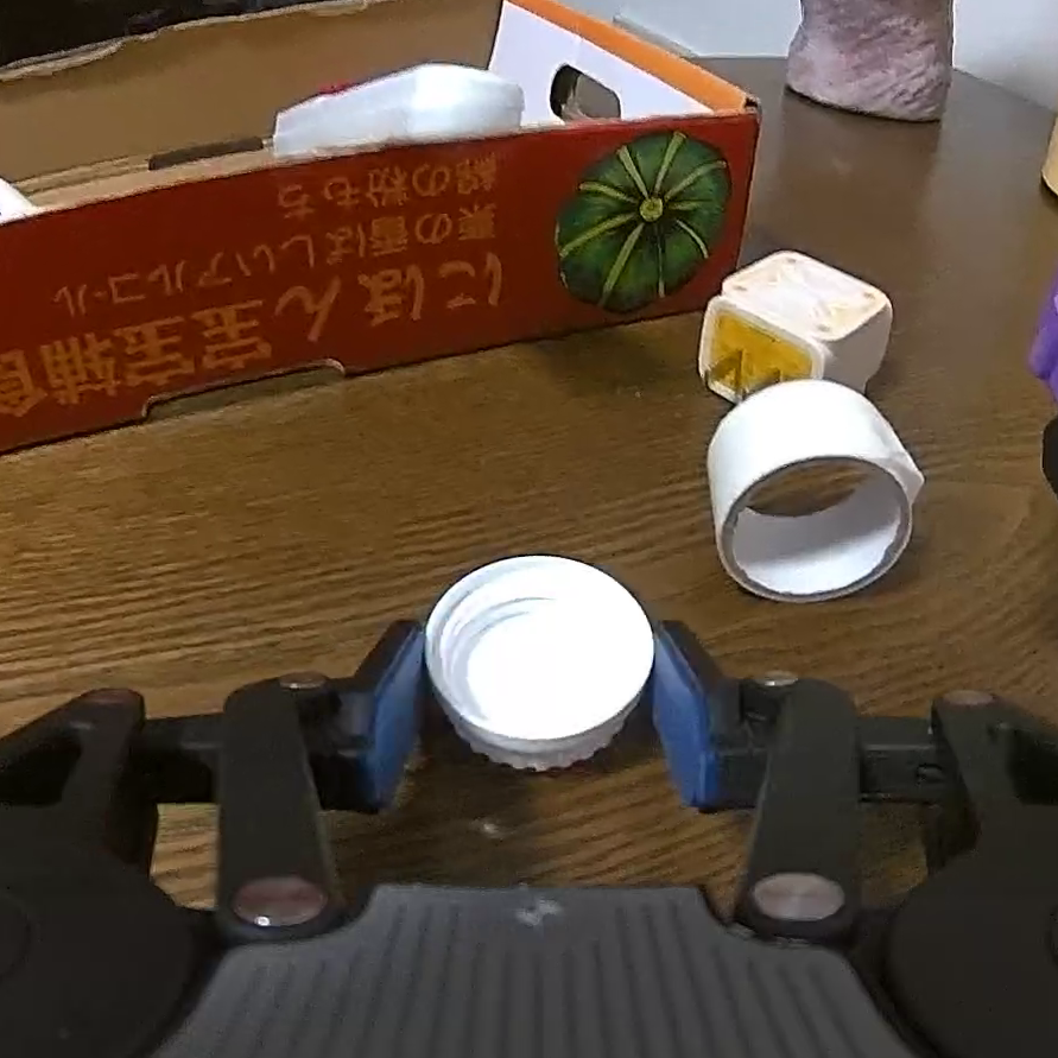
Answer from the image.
Q: After a left-right flip of the image, is the cream cube near 786,321 to the right or left of the white cap near 536,647?
A: left
Q: If the white cap near 536,647 were pushed straight away from the cream cube near 786,321, which way would it move from the camera's view, left or right?
A: left
